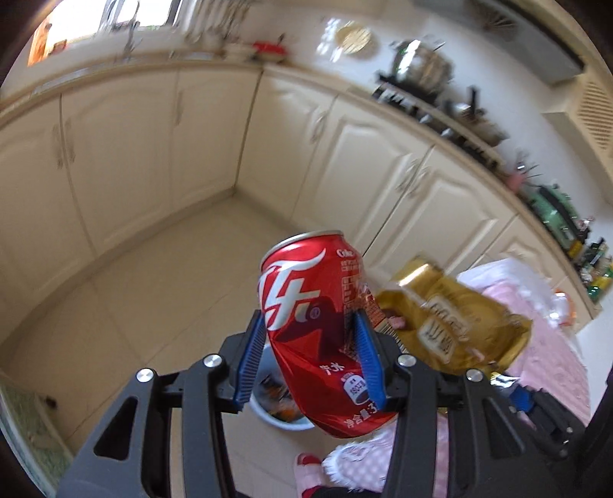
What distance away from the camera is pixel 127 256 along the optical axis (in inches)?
32.52

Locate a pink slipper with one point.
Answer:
(308, 471)

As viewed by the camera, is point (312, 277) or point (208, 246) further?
point (208, 246)

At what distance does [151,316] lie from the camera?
714mm

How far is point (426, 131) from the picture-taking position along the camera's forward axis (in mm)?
650

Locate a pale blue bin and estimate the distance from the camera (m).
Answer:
(276, 421), 0.424 m

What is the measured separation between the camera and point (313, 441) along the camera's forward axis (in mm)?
606

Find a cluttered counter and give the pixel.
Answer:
(441, 111)

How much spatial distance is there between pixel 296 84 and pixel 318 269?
3.268 ft

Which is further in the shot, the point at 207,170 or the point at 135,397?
the point at 207,170

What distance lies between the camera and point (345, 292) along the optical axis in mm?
106

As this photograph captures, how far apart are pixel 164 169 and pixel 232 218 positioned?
49.0cm

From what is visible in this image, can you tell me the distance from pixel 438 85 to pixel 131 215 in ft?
4.670

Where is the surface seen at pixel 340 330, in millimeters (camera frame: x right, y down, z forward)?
(14, 33, 103)

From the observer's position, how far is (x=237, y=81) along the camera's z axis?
76.2cm

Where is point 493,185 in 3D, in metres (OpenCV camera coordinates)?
(0.637, -0.246, 0.604)

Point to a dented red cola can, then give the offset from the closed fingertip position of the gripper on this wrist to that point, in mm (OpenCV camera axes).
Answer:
(318, 326), offset (5, -4, -31)

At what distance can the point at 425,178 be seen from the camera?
0.744 m

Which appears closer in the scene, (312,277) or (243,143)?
(312,277)

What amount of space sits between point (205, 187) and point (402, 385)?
1.210 metres

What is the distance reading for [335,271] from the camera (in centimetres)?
10.4
